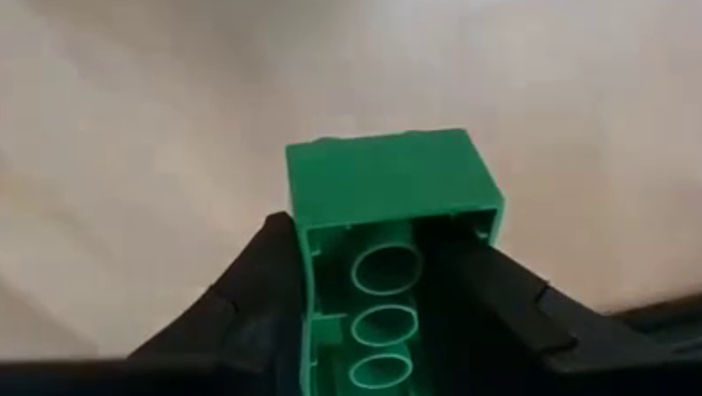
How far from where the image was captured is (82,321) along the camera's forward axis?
10.30 inches

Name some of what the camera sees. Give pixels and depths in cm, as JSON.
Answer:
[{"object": "green block", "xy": [391, 250], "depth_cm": 10.3}]

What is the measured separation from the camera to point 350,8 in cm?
15.8

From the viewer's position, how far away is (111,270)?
23.6cm

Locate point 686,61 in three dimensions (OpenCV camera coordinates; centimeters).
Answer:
(10.4, -4.3, 18.7)

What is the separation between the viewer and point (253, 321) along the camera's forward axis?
0.07 m

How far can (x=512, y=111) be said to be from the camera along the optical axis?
19.4cm

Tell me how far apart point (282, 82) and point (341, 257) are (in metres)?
0.09

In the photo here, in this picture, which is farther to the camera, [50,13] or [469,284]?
[50,13]

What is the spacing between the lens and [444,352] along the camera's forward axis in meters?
0.09

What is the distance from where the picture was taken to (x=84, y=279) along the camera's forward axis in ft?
0.78

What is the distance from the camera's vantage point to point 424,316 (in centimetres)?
9.7

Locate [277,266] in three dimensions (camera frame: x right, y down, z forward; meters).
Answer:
(-0.010, 0.009, 0.081)

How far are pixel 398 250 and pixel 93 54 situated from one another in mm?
111

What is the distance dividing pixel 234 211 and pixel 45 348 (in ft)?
0.46

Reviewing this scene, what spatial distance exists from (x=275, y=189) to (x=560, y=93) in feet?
0.33

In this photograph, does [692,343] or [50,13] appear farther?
[692,343]

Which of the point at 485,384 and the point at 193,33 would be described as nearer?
the point at 485,384
